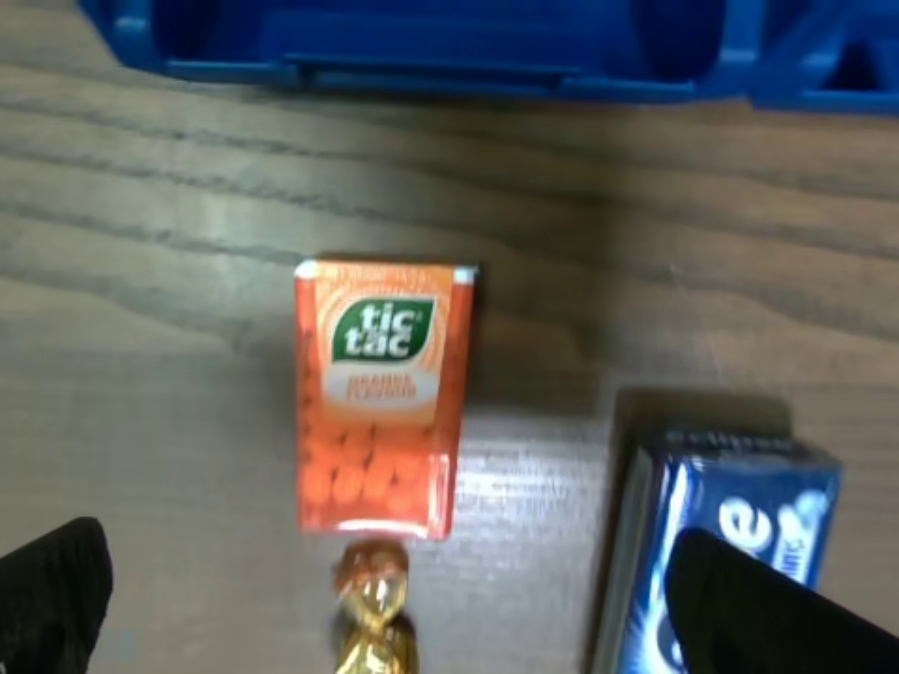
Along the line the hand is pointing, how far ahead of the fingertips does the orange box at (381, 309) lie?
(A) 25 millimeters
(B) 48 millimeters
(B) 48 millimeters
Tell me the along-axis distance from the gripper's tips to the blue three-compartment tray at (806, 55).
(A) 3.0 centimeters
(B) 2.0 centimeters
(A) 3.0 centimeters
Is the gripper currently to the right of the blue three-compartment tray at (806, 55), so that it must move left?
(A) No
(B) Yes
(A) No
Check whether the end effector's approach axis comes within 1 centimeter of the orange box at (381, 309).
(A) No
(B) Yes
(A) No
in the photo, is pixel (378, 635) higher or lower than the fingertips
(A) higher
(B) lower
(B) lower
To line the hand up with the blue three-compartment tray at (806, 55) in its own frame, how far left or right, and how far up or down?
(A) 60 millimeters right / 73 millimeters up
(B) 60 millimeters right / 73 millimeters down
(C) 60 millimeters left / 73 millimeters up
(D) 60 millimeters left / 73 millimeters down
(A) 60 millimeters right / 73 millimeters up
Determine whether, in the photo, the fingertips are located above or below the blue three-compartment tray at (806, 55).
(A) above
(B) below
(B) below
